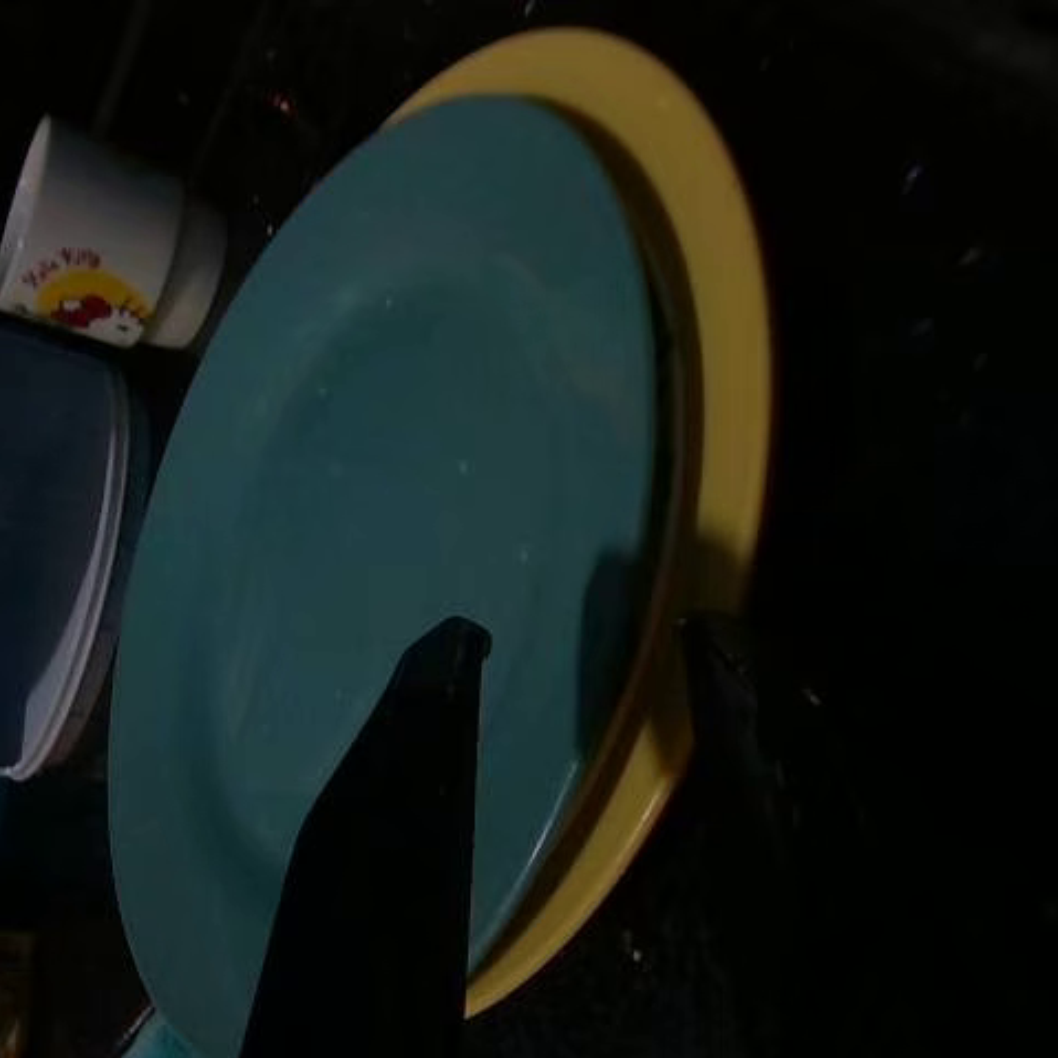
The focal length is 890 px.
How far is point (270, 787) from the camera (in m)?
0.22
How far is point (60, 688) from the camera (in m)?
0.39
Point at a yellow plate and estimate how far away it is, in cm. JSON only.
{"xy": [654, 138], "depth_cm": 14.1}
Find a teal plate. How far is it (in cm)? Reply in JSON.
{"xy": [414, 442], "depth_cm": 20.3}
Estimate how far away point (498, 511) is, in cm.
17.1
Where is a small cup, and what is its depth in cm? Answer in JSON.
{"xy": [96, 219], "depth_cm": 35.5}
